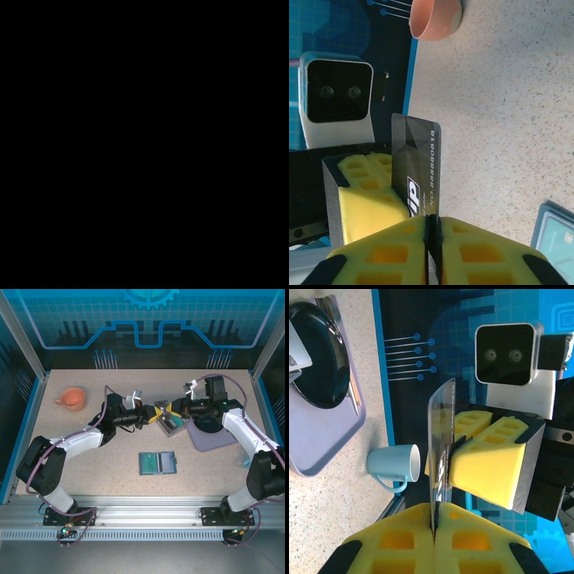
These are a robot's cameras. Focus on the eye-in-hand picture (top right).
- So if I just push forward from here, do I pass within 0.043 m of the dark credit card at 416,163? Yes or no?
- yes
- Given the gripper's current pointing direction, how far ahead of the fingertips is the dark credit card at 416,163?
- 0.017 m
